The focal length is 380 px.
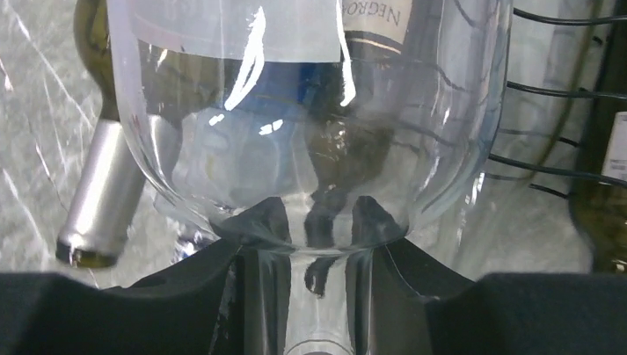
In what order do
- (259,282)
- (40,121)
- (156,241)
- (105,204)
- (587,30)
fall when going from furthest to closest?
(40,121), (156,241), (587,30), (105,204), (259,282)

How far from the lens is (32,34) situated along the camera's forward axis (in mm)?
390

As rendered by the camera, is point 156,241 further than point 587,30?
Yes

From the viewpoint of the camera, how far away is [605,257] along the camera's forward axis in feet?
0.75

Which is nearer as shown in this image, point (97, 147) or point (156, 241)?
point (97, 147)

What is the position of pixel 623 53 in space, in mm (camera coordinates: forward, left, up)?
(220, -192, 77)

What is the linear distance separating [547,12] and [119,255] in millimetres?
343

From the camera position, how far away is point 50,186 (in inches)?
14.74

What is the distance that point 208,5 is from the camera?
0.372 feet

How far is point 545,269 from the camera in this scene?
0.924ft

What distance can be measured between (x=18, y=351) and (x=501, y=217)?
0.31 metres

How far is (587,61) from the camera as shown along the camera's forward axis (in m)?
0.28

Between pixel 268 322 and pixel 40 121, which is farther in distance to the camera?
pixel 40 121

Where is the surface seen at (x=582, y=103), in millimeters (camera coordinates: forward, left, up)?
(280, -209, 58)

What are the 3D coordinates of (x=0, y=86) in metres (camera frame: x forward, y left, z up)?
(0.394, 0.313, 0.092)

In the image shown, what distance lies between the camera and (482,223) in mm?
293

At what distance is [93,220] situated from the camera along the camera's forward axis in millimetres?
177

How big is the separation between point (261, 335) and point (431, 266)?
0.187 feet

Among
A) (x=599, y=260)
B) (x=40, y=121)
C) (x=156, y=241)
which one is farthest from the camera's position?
(x=40, y=121)

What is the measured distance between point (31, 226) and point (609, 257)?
47.5 cm

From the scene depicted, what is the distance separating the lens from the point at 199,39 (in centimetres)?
11.5

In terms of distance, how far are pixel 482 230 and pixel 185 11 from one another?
0.864ft
